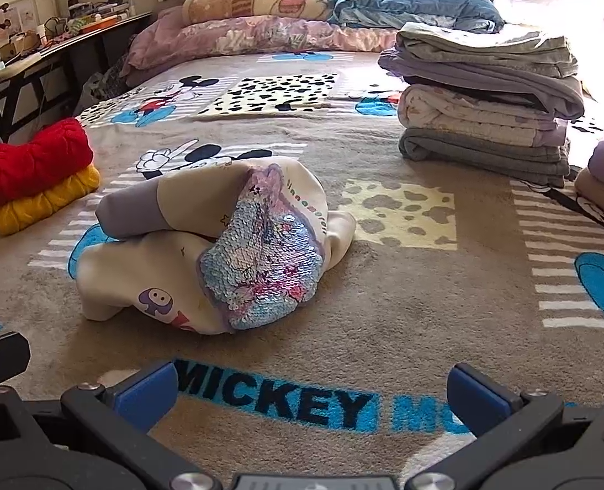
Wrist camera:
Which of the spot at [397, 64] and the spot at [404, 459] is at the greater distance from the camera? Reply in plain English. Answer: Checking the spot at [397, 64] against the spot at [404, 459], the farther from the camera turns out to be the spot at [397, 64].
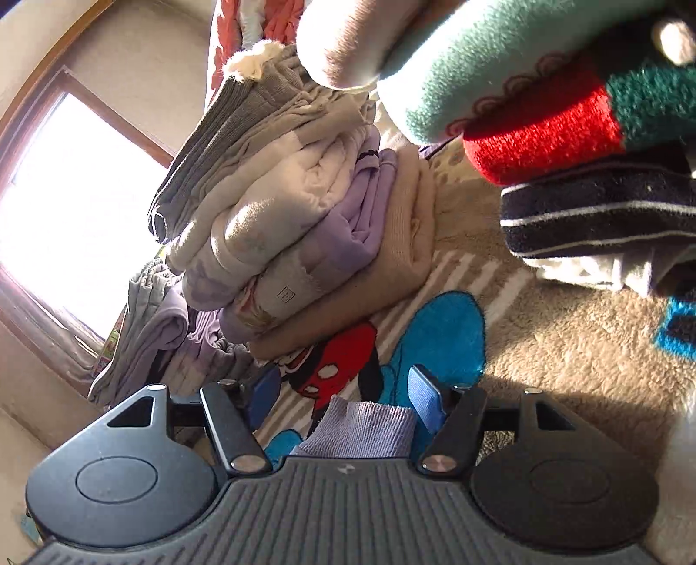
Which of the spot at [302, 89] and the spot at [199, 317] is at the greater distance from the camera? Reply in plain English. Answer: Checking the spot at [302, 89] against the spot at [199, 317], the farther from the camera turns out to be the spot at [199, 317].
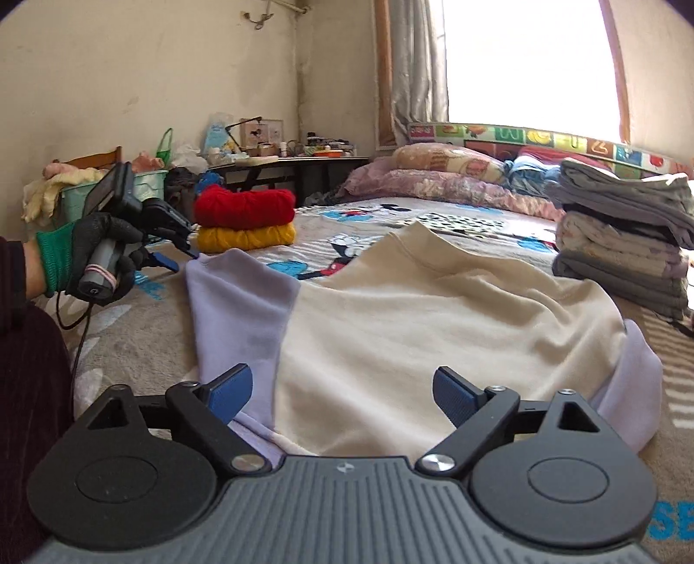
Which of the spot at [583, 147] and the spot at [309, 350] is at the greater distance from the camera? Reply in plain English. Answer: Checking the spot at [583, 147] against the spot at [309, 350], the farther from the camera turns out to be the spot at [583, 147].
